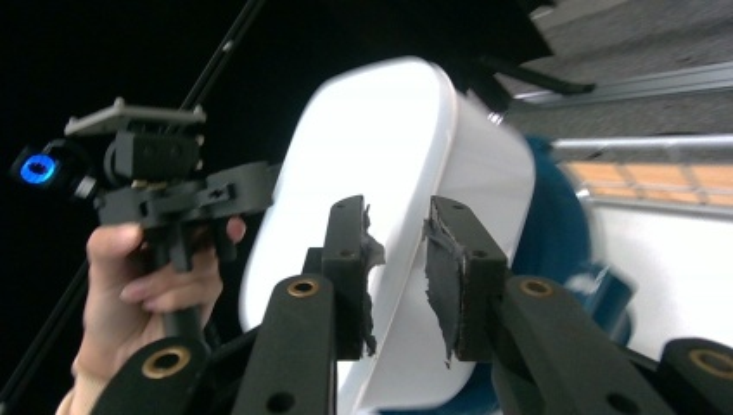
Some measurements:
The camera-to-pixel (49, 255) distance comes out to 914 millimetres.
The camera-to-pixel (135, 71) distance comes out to 989 millimetres.
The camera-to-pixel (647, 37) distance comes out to 1272 millimetres.
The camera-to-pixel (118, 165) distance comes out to 246 millimetres.
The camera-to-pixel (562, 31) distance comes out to 1595 millimetres.
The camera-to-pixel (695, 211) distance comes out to 339 millimetres.
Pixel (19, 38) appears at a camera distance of 861 millimetres.
